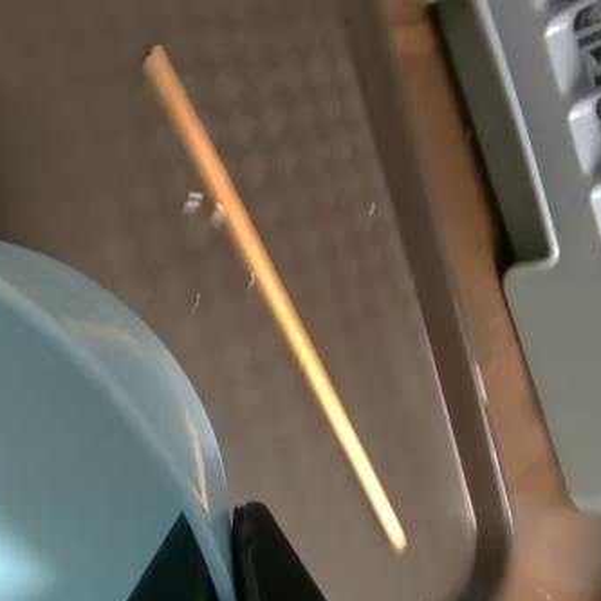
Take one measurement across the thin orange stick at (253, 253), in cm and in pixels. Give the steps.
Real size ≈ 24.6 cm
Opposite edges: (150, 53), (405, 545)
Size in pixels = √((405 - 150)² + (545 - 53)²) = 554 px
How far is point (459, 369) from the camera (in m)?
0.302
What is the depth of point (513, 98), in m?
0.279
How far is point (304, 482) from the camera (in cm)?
25.2
